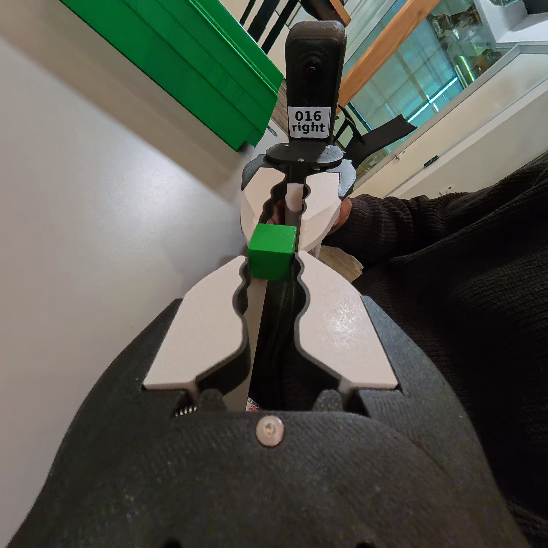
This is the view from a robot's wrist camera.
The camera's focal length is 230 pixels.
- At what distance from the camera does the surface at (24,8) appear, in centimetres? No need to be exact. Answer in a sentence.
- I'd say 23 cm.
- At what distance from the camera does the surface at (203,231) appear, in centimetres? No need to be exact. Answer in a sentence.
- I'd say 23 cm.
- At what distance from the camera does the surface at (211,405) appear, in centimetres? No need to be exact. Answer in a sentence.
- I'd say 6 cm.
- At what distance from the camera does the surface at (216,444) appear, in centimetres? No need to be exact. Answer in a sentence.
- I'd say 5 cm.
- At what distance from the camera does the surface at (431,280) appear, in centimetres? No need to be exact. Answer in a sentence.
- I'd say 28 cm.
- At what distance from the camera does the surface at (146,345) appear, in centimetres? No need to be exact. Answer in a sentence.
- I'd say 7 cm.
- What's the as-the-crow-flies distance from the surface at (216,444) to the surface at (146,345), in centimetres? No need to be exact. Answer in a sentence.
- The distance is about 4 cm.
